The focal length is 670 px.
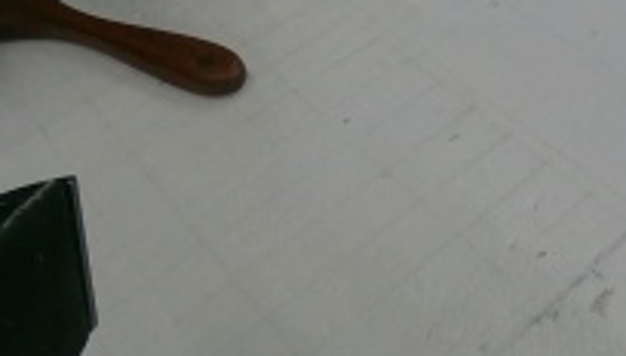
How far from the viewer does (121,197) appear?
10.34 inches

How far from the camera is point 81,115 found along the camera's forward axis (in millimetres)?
293

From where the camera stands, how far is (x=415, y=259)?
0.233 m

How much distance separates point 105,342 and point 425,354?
0.349 feet

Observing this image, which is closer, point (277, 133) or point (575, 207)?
point (575, 207)

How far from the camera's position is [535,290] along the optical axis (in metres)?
0.221

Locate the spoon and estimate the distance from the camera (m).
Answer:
(84,23), 0.312 m

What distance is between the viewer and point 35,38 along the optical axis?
12.89 inches

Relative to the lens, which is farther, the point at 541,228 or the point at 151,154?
the point at 151,154

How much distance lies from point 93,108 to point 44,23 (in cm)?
5.7

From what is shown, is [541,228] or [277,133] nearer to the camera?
[541,228]

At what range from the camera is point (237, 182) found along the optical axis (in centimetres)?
26.1

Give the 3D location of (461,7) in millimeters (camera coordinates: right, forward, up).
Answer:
(70, 309, 80)

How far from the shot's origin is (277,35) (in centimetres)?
31.1

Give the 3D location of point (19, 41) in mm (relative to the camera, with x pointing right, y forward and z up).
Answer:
(-142, 327, 66)

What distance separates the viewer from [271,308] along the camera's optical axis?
0.228 meters

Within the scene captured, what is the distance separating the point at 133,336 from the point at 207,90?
11.1 centimetres

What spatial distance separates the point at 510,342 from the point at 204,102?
0.523 ft
